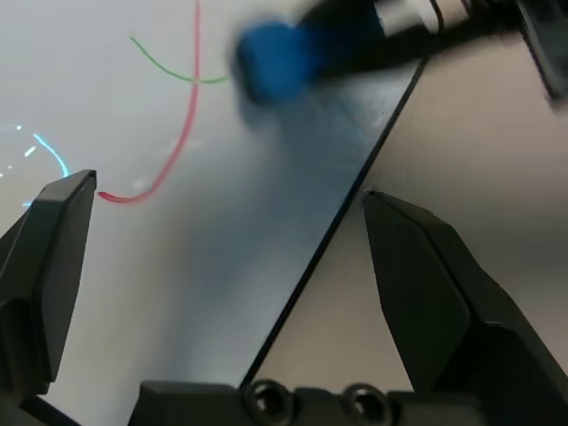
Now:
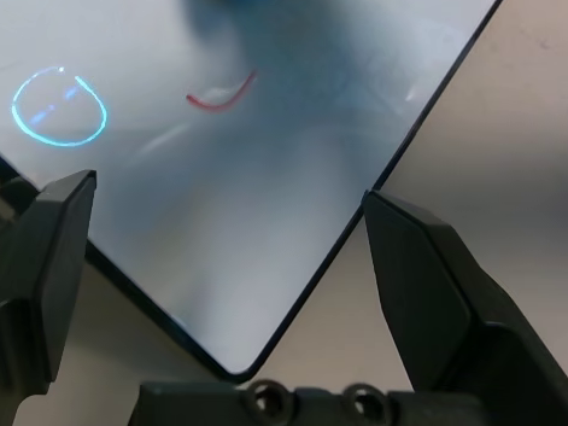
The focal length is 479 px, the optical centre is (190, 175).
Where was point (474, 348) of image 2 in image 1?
on the gripper
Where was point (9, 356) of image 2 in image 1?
on the gripper
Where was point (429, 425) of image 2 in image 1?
on the gripper
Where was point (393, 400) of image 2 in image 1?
on the gripper
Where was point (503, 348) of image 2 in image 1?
on the gripper
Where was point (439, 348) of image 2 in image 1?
on the gripper
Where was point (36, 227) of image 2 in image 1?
on the gripper
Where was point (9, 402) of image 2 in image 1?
on the gripper
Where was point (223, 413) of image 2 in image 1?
on the gripper
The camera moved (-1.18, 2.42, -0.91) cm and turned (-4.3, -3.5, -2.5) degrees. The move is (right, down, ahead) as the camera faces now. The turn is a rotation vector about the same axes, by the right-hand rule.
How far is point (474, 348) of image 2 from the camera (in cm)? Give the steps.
In image 1: it moves with the camera, so can't triangulate
Estimated depth: about 8.0 cm
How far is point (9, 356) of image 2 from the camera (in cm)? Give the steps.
In image 1: it moves with the camera, so can't triangulate
Estimated depth: about 7.9 cm
